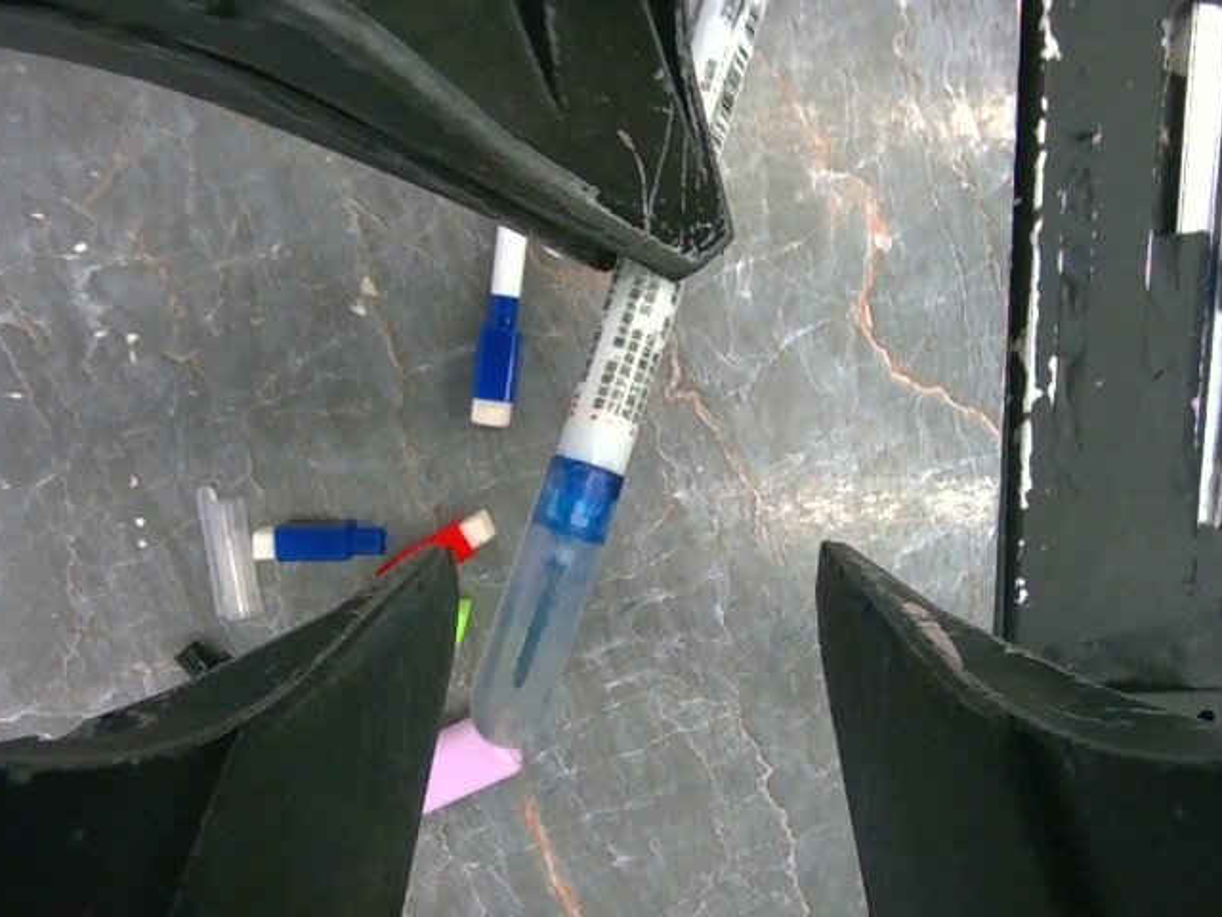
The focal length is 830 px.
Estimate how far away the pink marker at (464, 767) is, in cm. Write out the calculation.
Actual size ≈ 2.3 cm
Endpoints: (448, 729), (475, 791)
Size in the image = sqrt((475 - 448)^2 + (791 - 729)^2) = 68 px
Depth = focal length * actual size / size in the image = 830 * 2.3 / 68 = 28.1 cm
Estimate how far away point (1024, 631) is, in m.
0.287
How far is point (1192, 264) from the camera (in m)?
0.269
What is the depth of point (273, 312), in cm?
26.4
